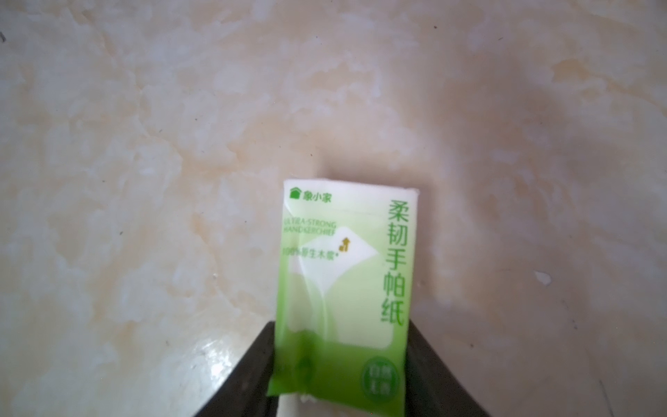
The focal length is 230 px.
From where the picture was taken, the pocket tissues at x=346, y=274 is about 76 millimetres away.
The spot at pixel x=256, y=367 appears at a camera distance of 71 millimetres.
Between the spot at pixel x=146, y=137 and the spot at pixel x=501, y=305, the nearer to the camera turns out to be the spot at pixel x=501, y=305.
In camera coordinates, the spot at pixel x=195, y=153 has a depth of 130 millimetres.
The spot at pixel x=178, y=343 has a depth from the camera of 106 millimetres.
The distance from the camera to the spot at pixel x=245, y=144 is 129 millimetres.
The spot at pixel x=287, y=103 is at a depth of 134 millimetres.
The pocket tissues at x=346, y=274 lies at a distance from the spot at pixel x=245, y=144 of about 92 millimetres.
